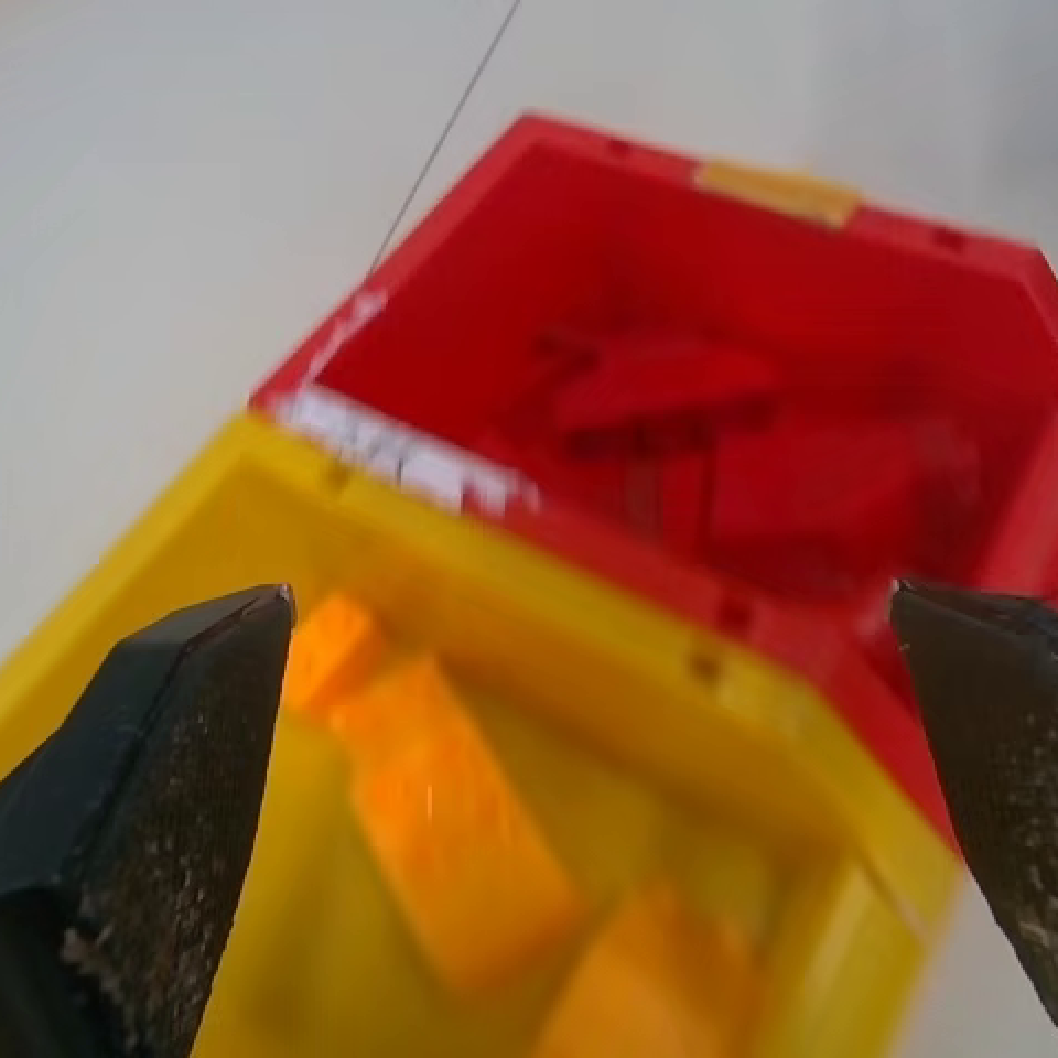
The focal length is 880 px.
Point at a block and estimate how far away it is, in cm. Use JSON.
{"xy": [666, 981], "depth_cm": 15.5}
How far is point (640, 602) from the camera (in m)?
0.15
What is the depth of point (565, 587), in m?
0.16
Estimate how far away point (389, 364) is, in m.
0.21
